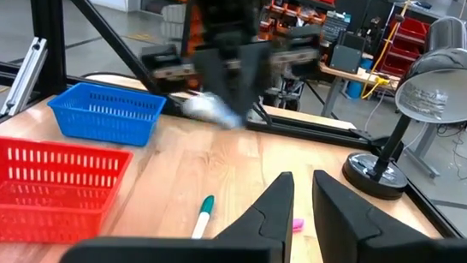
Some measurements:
**Question:** Moving sideways, through which edge could the red basket seen at (60, 178) leave the frame after the shorter trip: right or left?
**Answer:** left

**Question:** Suppose the image is mirrored so that its left and right trade places. Is the red basket seen at (60, 178) then on the left or right side?
**Answer:** right

